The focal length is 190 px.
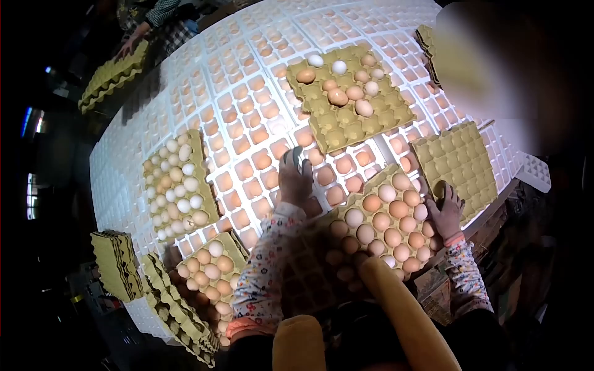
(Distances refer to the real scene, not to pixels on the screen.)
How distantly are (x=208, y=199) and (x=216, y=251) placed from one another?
14.8 centimetres

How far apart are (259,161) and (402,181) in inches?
14.76

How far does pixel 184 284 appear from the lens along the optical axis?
39.7 cm

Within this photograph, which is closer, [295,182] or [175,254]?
[295,182]

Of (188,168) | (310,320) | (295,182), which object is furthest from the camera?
(188,168)

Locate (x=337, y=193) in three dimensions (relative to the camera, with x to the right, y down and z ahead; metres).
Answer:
(0.070, 0.012, 0.495)

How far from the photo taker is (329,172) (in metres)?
0.51

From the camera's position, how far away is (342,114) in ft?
1.52

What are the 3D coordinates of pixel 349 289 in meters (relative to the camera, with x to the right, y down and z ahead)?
(0.095, 0.247, 0.411)

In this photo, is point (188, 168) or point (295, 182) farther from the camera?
point (188, 168)

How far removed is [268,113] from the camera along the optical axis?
51.0cm

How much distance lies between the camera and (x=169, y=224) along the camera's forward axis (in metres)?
0.45

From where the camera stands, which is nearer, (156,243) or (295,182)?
(295,182)

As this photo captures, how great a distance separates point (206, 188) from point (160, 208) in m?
0.19

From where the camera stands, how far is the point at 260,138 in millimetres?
521

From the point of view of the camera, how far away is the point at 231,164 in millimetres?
490

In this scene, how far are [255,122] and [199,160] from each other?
199 mm

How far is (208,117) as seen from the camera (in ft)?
1.75

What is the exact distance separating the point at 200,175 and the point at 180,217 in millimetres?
137

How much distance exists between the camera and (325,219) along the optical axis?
0.45 meters

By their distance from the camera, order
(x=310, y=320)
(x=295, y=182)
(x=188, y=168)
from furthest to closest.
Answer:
(x=188, y=168), (x=295, y=182), (x=310, y=320)

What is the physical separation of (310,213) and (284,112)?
0.29 metres

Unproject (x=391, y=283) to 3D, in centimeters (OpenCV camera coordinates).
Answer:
(12.1, 14.4, 24.2)
